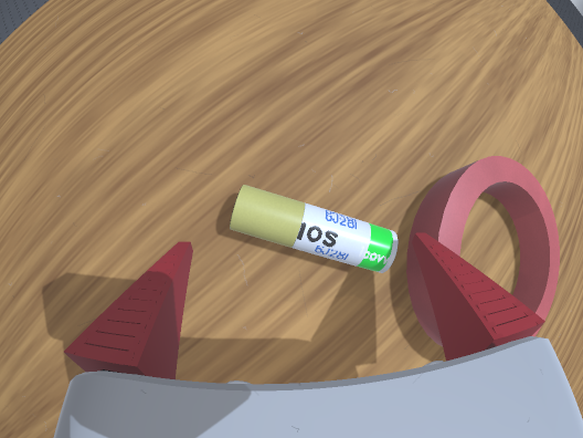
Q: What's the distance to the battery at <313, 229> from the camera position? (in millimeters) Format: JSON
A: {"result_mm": 104}
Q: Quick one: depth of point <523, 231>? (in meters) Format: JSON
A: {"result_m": 0.134}
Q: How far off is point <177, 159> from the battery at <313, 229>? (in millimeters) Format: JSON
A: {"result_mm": 67}
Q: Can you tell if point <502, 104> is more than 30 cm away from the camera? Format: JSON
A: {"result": false}
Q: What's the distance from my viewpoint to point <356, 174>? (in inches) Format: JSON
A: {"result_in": 5.1}
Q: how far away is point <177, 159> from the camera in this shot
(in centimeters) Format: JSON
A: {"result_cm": 11.8}
